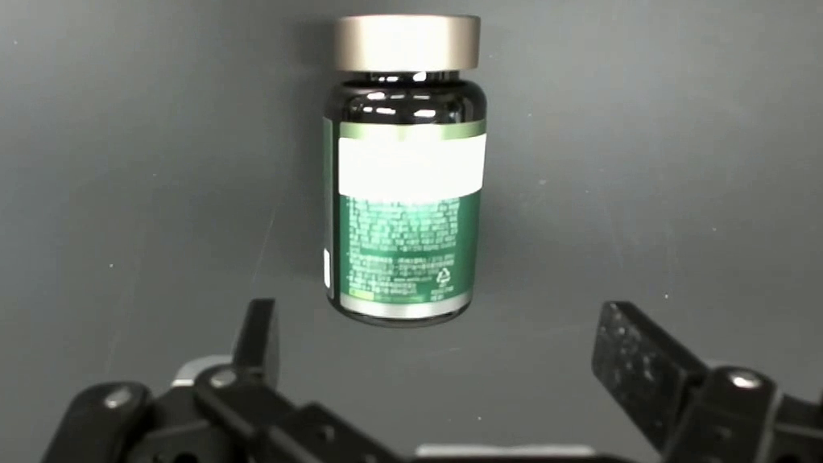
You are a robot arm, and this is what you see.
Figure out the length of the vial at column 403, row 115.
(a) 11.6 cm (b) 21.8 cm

a

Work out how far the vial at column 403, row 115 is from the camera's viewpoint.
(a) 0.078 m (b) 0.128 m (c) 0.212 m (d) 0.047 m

c

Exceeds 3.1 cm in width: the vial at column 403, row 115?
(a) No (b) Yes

b

